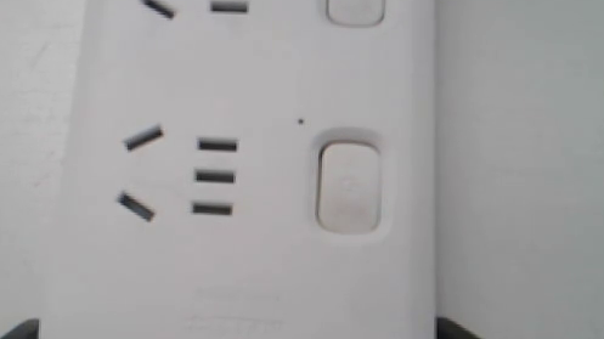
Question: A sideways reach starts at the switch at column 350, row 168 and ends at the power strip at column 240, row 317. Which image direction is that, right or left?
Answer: left

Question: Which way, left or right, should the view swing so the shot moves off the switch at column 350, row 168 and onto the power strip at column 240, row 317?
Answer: left

